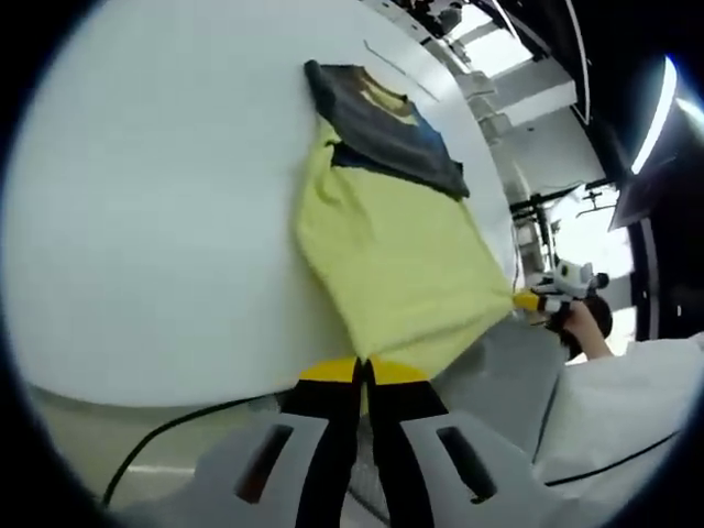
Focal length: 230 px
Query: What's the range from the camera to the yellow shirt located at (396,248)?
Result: 0.224 metres
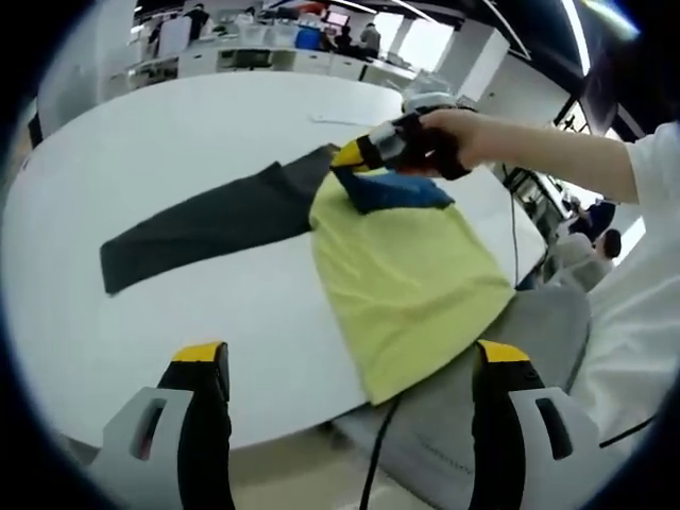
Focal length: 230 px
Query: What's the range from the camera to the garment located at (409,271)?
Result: 0.316 metres
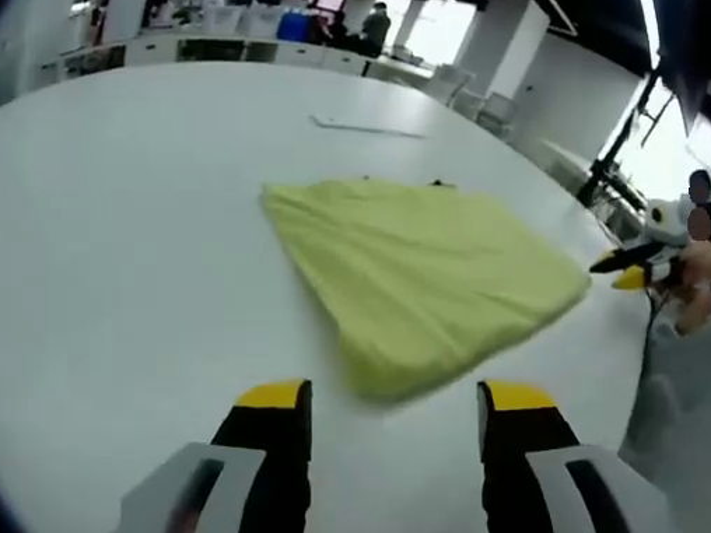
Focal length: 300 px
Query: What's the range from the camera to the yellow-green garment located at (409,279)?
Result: 0.217 metres
